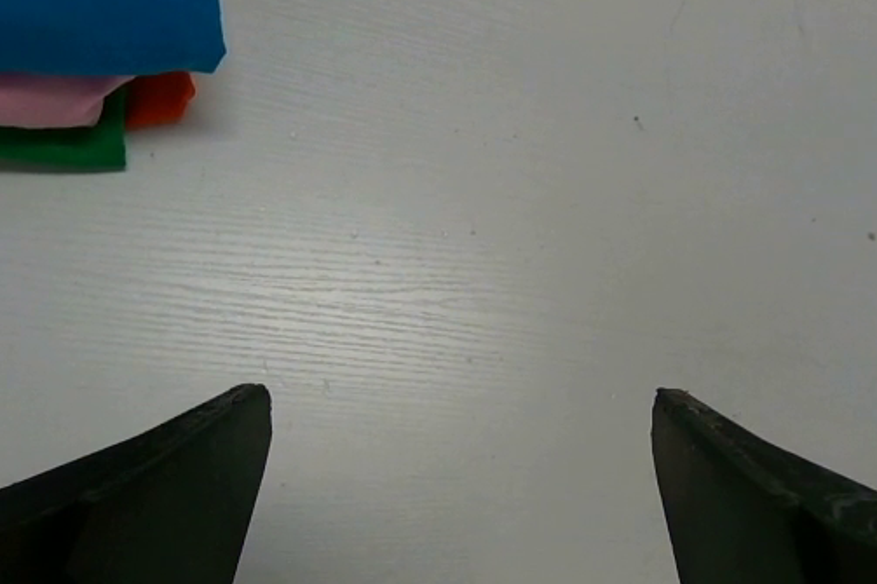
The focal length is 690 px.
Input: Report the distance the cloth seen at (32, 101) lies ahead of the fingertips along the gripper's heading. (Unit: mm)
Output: The cloth seen at (32, 101): 167 mm.
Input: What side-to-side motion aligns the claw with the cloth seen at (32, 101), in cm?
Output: 18.3 cm to the left to line up with the cloth seen at (32, 101).
